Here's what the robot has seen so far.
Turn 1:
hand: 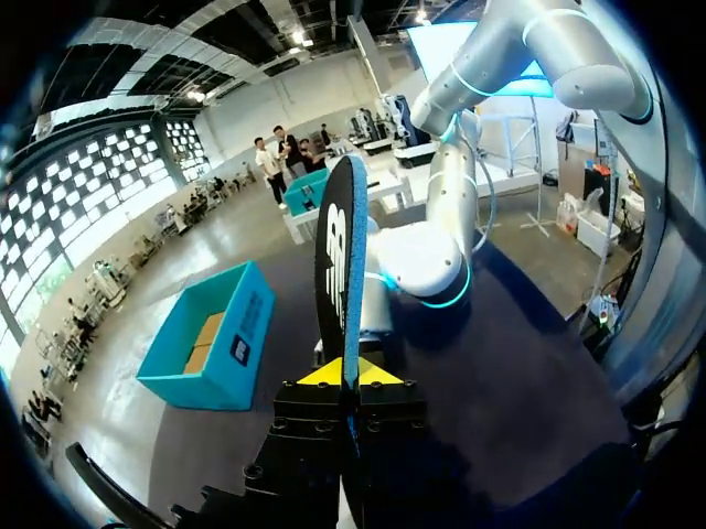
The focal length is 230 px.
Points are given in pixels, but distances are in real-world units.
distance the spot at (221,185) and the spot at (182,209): My estimate is 1.67 meters.
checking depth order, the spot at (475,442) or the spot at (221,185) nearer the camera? The spot at (475,442).
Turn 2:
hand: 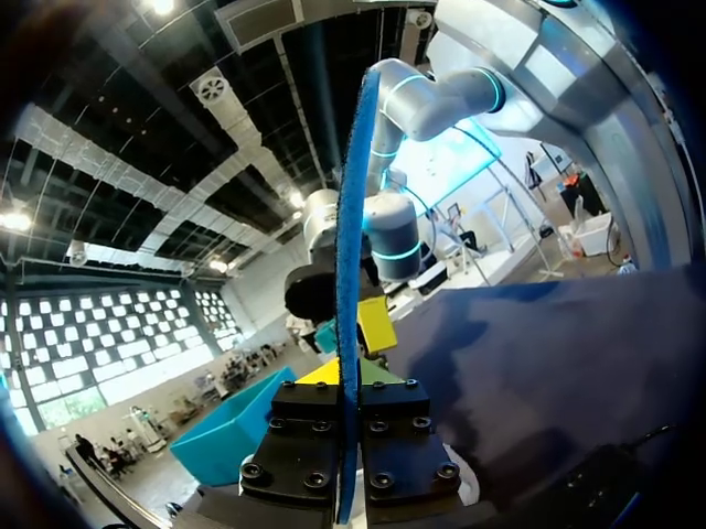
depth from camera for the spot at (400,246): Close to 0.41 meters.
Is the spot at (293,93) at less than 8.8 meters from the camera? yes
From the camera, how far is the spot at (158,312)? Roughly 5.97 meters.
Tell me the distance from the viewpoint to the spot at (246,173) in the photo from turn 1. Its depth is about 6.93 meters.
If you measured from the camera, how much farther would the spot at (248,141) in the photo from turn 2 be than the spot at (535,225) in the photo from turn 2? Around 2.00 meters deeper.
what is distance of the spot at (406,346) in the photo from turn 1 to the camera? Somewhere near 0.41 meters.
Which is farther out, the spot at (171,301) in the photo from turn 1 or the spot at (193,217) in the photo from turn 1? Farther: the spot at (193,217) in the photo from turn 1
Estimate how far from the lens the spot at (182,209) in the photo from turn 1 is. Depth: 6.46 meters.
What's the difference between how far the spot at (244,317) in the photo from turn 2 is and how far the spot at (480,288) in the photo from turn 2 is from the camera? By about 7.23 meters.
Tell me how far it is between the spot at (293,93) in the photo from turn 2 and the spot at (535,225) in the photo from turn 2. Close to 5.57 meters.
